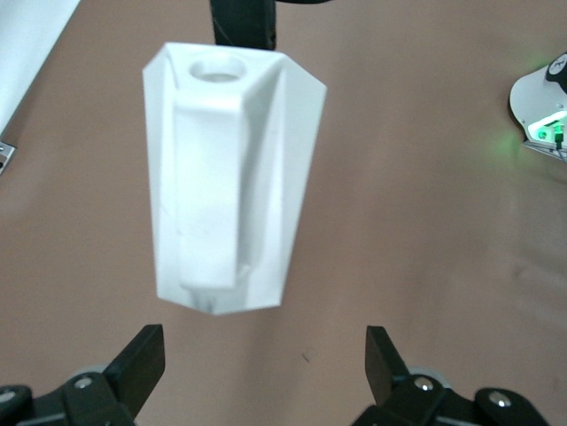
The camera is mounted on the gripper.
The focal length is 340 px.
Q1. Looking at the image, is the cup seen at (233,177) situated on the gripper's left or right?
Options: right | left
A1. left

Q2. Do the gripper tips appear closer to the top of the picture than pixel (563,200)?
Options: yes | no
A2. no

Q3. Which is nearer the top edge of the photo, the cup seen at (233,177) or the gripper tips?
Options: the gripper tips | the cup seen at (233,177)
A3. the cup seen at (233,177)

